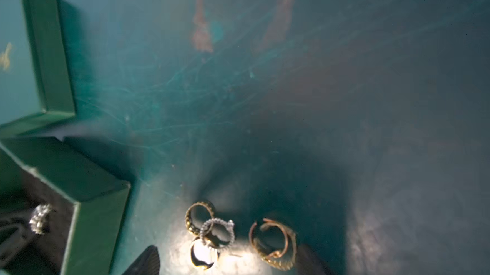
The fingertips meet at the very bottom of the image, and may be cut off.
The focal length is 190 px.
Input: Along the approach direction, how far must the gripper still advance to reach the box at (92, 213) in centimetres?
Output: 1.7 centimeters
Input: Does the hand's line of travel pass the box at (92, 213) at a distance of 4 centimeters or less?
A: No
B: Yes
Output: A
